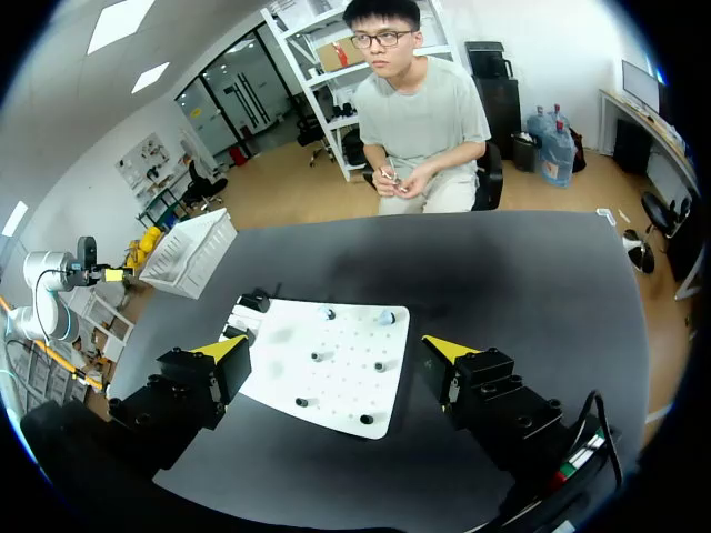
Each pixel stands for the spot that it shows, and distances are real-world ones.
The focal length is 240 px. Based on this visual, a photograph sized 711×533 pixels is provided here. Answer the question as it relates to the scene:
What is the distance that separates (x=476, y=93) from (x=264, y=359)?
0.890 m

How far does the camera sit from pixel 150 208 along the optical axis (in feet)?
9.468

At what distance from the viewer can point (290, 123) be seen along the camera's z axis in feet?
11.863

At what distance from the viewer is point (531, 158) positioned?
1266 millimetres

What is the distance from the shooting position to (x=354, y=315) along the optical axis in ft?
0.968

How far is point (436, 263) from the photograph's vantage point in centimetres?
30.6

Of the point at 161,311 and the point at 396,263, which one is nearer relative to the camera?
the point at 396,263

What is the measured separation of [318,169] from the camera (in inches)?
100.52

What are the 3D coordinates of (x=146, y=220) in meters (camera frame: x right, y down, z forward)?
(-3.350, -0.660, 2.932)

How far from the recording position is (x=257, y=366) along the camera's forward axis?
0.957 ft

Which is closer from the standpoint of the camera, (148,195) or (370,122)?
(370,122)

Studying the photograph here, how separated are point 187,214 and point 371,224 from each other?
3.969 m

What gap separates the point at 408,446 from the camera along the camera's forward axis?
0.561 ft

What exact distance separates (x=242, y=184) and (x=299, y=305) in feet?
11.712

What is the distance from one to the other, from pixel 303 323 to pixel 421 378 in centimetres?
17.4

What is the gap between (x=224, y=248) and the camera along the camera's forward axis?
0.551 meters

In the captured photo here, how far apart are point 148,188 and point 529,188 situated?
5.289m

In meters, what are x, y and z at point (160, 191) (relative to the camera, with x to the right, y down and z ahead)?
(-3.404, -1.265, 3.293)

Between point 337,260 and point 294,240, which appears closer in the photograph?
point 337,260

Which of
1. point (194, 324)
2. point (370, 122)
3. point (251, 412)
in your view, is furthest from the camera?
point (370, 122)

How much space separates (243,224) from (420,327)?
242.3cm

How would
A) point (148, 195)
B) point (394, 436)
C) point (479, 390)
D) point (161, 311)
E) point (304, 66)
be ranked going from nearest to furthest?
point (479, 390), point (394, 436), point (161, 311), point (304, 66), point (148, 195)

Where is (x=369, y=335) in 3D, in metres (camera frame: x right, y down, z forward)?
(0.032, 0.092, 0.269)
